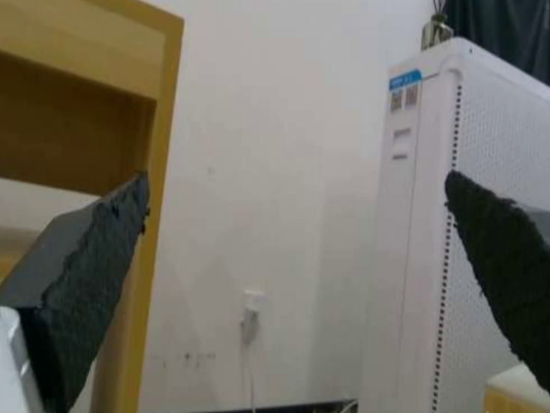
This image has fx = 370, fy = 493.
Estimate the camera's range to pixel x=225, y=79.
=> 133.3 centimetres
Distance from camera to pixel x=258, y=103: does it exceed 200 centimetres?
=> no
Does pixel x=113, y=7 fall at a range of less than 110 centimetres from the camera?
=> yes
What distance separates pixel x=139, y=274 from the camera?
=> 50.3 centimetres
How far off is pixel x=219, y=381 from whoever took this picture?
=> 133.6 centimetres
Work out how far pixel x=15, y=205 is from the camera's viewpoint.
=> 101.1 centimetres
